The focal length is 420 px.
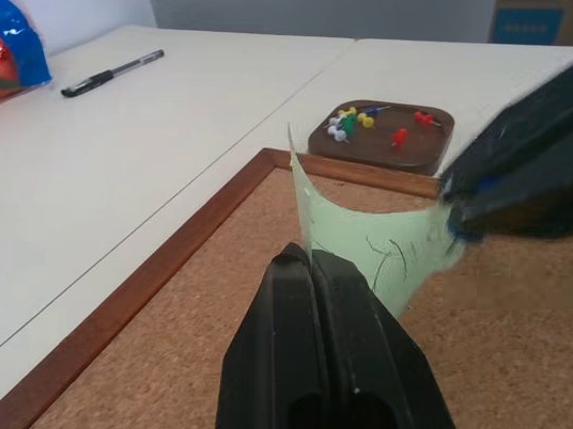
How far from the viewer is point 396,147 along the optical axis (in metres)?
0.273

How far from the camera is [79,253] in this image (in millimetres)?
232

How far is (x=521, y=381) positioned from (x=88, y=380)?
0.154m

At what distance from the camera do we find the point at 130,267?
21.8cm

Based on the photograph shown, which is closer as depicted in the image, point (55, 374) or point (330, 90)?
point (55, 374)

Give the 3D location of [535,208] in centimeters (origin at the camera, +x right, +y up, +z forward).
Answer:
(4.4, 0.1, 7.6)

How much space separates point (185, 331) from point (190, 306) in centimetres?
1.3

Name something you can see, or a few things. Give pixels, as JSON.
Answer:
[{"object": "green note", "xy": [374, 254]}]

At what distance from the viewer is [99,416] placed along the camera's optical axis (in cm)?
14.3

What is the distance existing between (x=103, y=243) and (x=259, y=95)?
22.0 centimetres

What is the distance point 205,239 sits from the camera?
0.216 metres

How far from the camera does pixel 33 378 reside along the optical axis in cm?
15.5

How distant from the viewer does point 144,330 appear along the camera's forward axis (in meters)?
0.172

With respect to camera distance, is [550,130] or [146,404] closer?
[550,130]

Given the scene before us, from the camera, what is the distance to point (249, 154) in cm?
30.8

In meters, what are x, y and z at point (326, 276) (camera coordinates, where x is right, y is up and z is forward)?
(0.007, -0.011, 0.077)

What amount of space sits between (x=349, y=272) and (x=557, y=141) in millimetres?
46

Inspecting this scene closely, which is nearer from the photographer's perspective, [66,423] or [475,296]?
[66,423]
